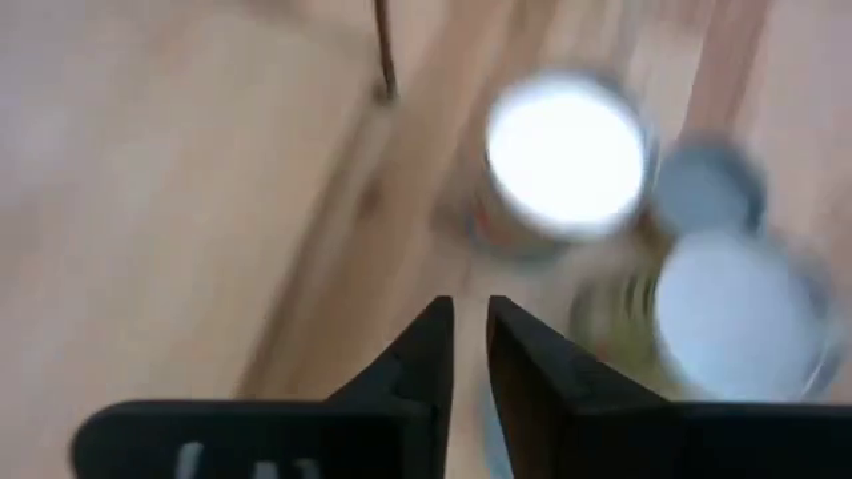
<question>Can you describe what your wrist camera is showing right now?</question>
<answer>The view is blurry and looks down at a wooden surface, with my black gripper fingers at the bottom. Several round containers that look like cans or jars are grouped on the right. The left side is mostly bare wood, and a thin dark rod or cord comes down from the top.</answer>
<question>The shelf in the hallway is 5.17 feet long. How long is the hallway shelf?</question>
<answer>5.17 feet</answer>
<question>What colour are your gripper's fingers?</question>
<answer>Black</answer>
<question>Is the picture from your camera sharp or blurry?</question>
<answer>Blurry</answer>
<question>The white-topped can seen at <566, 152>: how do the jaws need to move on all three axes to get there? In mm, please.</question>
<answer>42 to the right; 29 up; 76 forward</answer>
